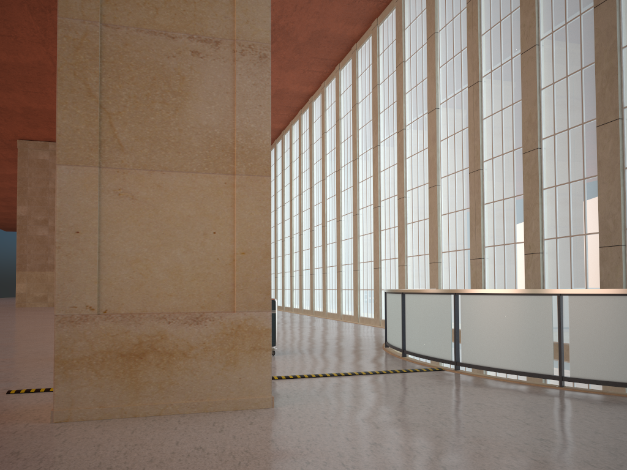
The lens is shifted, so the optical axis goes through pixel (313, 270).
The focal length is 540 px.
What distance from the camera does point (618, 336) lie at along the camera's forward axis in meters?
9.09

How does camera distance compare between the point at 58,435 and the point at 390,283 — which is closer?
the point at 58,435

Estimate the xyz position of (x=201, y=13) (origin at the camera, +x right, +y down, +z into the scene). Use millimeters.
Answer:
(-1684, -3859, 8121)

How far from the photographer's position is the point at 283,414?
7.78 meters

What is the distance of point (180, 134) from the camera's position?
26.2ft

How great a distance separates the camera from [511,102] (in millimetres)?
19655

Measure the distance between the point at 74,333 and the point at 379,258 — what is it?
958 inches

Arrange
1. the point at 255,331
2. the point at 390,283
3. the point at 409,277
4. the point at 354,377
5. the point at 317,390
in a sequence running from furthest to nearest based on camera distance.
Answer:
the point at 390,283, the point at 409,277, the point at 354,377, the point at 317,390, the point at 255,331

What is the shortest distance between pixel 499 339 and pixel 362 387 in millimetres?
3004

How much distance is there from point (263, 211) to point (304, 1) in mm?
25106

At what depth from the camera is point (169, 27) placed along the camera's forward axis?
26.2ft

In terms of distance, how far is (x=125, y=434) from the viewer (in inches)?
264

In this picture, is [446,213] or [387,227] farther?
[387,227]

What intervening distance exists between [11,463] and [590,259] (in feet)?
51.2

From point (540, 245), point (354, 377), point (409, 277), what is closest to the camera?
point (354, 377)

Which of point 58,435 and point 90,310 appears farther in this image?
point 90,310

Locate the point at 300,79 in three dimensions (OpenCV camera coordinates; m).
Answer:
(-0.98, -14.20, 40.34)

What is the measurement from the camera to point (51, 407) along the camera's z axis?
8303 mm

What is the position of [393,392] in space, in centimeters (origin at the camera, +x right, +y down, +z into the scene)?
(138, 210, 933)

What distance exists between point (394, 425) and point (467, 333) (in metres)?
4.83

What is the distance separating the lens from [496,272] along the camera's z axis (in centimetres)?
2044

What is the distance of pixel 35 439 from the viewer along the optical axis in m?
6.54

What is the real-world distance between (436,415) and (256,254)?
138 inches
